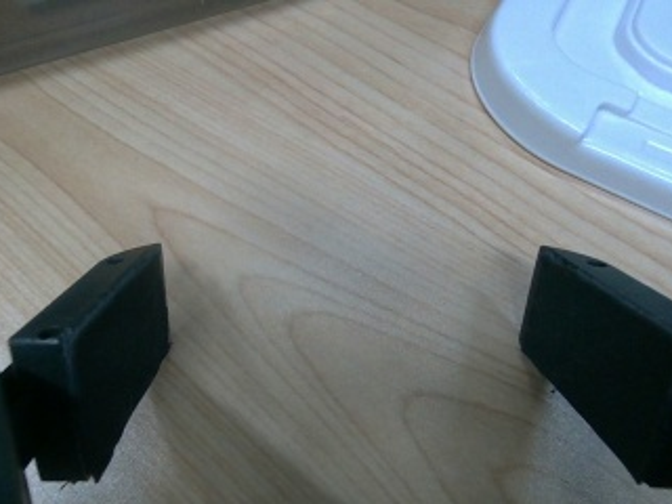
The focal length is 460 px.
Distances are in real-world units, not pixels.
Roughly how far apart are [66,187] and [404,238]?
0.294 ft

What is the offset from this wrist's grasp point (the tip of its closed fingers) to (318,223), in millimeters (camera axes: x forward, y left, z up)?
(3, 4, 14)

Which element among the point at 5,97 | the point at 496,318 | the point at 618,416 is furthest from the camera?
the point at 5,97

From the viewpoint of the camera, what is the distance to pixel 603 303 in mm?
74

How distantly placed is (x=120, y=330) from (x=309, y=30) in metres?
0.12

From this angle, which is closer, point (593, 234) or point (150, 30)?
point (593, 234)

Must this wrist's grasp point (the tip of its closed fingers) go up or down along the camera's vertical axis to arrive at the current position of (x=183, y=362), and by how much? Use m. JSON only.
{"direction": "down", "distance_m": 0.018}

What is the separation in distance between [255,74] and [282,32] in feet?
0.07

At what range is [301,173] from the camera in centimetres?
12.2

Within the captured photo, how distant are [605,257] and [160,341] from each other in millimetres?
105

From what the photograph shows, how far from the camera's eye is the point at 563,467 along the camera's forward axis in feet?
0.30

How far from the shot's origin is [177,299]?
104 millimetres

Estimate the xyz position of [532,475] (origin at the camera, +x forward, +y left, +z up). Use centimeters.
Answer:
(9.2, -3.8, -4.4)

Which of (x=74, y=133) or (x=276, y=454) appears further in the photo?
(x=74, y=133)

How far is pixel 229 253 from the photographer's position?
0.11m

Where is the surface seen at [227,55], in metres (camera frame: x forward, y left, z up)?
(0.142, 0.035, 0.062)

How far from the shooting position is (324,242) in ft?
0.37

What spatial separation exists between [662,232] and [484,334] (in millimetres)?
56

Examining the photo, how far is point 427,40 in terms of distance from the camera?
0.493 feet

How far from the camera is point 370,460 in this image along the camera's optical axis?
0.09 m

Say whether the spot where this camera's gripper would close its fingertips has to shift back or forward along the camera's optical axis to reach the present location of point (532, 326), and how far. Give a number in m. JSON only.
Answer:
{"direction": "back", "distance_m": 0.019}

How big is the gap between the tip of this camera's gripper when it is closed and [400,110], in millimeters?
56

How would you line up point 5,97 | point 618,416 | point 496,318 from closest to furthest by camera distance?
point 618,416
point 496,318
point 5,97

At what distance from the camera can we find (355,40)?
0.15 m

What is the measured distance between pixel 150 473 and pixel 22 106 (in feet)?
0.37

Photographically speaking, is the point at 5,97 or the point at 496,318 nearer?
the point at 496,318

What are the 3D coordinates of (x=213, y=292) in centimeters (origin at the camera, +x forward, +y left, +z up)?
(10.5, 2.9, -1.0)
